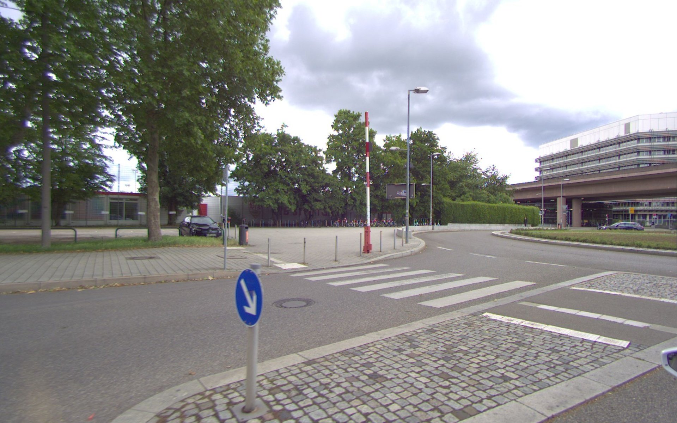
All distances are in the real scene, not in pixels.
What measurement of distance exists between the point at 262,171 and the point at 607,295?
118ft

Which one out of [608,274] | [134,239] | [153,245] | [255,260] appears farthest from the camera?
[134,239]

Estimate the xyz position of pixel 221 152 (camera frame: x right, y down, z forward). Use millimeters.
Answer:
(-6302, -3125, 18278)

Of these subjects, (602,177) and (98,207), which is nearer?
(98,207)

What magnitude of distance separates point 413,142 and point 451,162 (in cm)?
2045

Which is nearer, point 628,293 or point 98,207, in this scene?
point 628,293

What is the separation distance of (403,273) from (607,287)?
4423 mm

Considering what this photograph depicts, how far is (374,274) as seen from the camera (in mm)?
9429

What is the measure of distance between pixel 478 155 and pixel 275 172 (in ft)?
155

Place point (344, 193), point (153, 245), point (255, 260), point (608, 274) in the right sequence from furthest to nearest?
point (344, 193)
point (153, 245)
point (255, 260)
point (608, 274)

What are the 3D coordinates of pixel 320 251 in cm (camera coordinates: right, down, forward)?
(-87, 150, 1467)

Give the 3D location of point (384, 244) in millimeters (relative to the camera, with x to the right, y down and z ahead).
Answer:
(2127, 1436, 17028)

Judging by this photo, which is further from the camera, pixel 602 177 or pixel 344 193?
pixel 602 177

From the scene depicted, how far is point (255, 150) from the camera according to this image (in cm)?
3753

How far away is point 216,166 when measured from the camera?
18.4m

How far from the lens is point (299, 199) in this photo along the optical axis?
134 feet

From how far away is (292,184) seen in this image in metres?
38.3

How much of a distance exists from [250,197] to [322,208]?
9830 mm

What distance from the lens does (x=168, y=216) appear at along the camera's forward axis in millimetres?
35187

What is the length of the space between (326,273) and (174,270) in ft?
13.1

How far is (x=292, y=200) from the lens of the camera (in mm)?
40474

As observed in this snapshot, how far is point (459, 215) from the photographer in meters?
58.0

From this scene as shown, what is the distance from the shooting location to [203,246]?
49.2 feet
